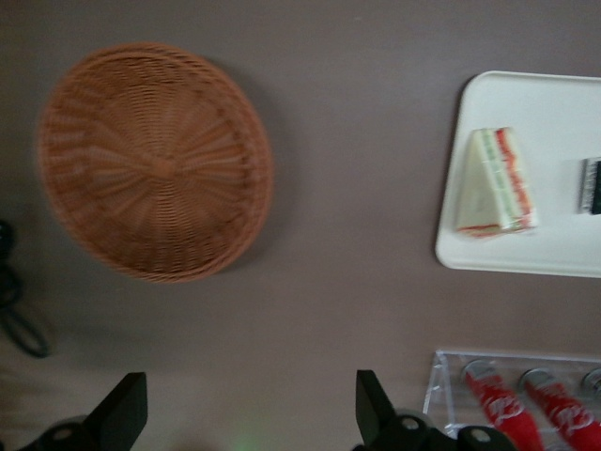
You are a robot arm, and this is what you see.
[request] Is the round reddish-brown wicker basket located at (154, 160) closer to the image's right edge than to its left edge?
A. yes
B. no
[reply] B
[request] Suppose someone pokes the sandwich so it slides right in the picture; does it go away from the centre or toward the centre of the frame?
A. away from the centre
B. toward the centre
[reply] A
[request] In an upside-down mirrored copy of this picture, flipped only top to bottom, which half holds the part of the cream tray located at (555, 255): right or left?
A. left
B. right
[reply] B
